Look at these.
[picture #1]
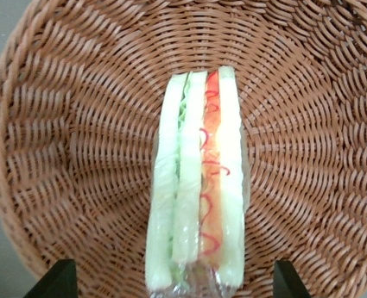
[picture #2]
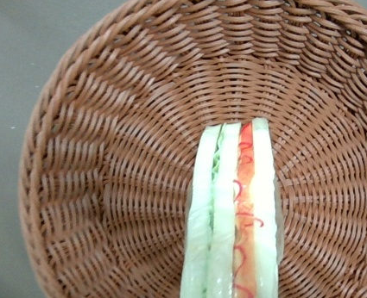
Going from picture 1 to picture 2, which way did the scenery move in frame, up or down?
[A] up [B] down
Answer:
[B]
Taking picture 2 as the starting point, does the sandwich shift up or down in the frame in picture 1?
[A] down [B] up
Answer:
[B]
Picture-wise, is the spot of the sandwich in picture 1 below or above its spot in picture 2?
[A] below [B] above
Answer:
[B]
